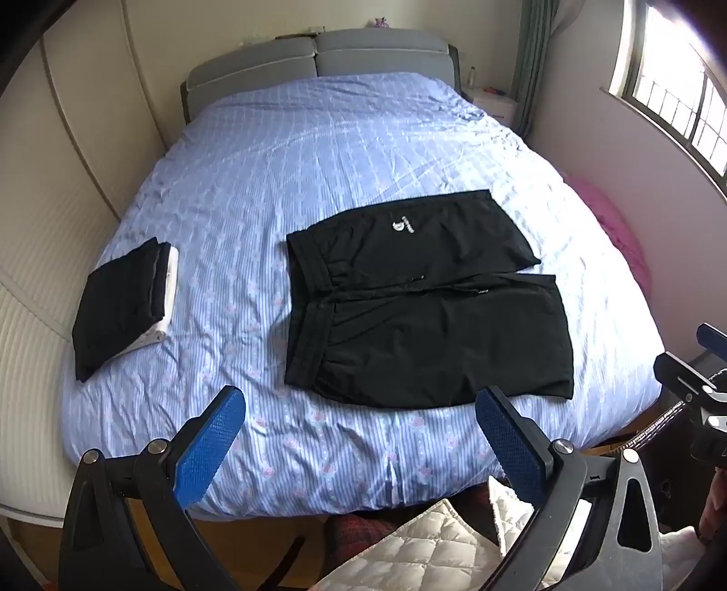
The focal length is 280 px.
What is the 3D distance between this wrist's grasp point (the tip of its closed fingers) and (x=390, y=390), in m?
0.30

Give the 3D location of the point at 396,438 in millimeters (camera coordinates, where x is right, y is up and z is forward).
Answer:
(57, -201, 397)

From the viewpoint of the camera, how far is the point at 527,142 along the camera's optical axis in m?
1.66

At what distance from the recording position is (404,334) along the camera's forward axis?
468 millimetres

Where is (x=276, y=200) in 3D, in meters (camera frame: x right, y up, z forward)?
(-0.217, 0.283, 0.668)

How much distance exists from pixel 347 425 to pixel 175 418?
0.32 meters

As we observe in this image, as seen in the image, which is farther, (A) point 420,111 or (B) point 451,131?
(A) point 420,111

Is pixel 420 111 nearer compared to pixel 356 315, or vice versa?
pixel 356 315

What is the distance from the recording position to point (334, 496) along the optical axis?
38.1 cm

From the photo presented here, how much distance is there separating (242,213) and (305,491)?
0.65 meters

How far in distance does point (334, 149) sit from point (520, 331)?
754mm

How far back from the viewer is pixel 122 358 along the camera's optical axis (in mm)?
465

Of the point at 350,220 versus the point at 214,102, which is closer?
the point at 350,220

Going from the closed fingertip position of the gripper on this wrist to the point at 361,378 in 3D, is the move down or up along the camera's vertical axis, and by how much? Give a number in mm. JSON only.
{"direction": "down", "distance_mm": 73}

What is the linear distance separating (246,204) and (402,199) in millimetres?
412

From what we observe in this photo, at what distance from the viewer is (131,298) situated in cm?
43.8

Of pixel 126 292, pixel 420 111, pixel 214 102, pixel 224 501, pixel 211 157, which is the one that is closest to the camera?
pixel 224 501

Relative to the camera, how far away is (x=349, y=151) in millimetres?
785

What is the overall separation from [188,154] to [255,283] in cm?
97.2

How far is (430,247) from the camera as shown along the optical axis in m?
0.56

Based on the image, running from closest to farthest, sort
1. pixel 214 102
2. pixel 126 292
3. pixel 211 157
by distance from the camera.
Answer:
pixel 126 292 → pixel 211 157 → pixel 214 102

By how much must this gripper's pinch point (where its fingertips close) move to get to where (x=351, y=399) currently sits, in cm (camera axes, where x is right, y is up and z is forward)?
(-1.2, -10.3, 27.9)

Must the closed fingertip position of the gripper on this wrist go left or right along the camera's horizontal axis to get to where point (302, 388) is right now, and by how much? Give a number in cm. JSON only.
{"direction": "left", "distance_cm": 9.2}

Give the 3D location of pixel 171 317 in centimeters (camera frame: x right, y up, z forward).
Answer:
(-41.1, -1.9, 51.0)

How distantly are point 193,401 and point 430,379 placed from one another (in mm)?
419

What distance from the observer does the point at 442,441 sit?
39.8 cm

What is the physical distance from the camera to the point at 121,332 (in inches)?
16.16
